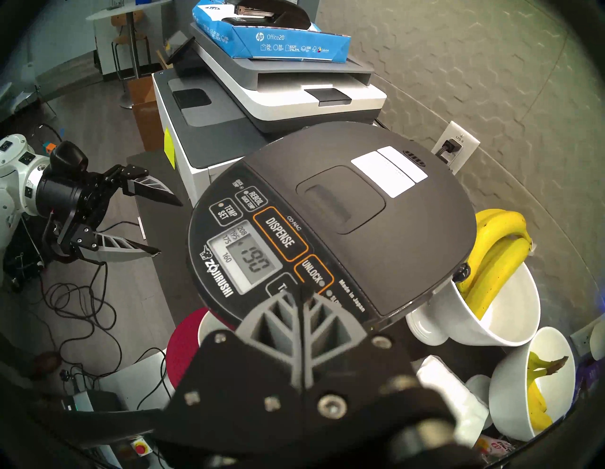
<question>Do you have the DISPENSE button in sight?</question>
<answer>yes</answer>
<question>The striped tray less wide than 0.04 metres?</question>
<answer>no striped tray in view</answer>
